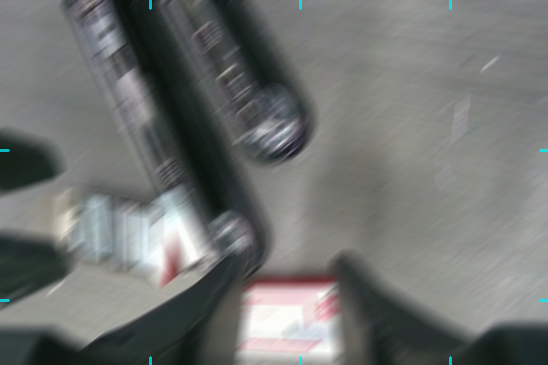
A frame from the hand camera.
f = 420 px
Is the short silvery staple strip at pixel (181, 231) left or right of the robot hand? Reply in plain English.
That's left.

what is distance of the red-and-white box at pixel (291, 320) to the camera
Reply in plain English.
That's 209mm.

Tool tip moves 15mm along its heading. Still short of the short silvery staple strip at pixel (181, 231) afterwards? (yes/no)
yes

